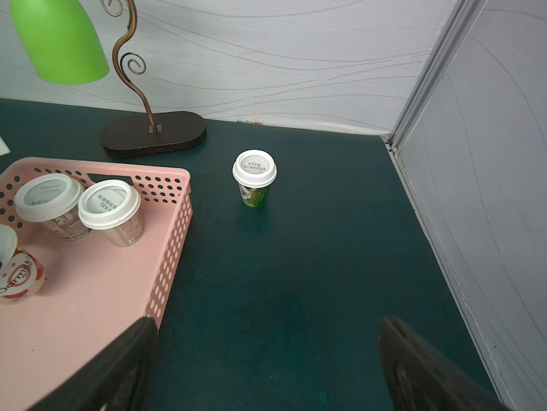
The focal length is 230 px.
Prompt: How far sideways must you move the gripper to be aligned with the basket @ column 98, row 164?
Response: About 248 mm to the left, I think.

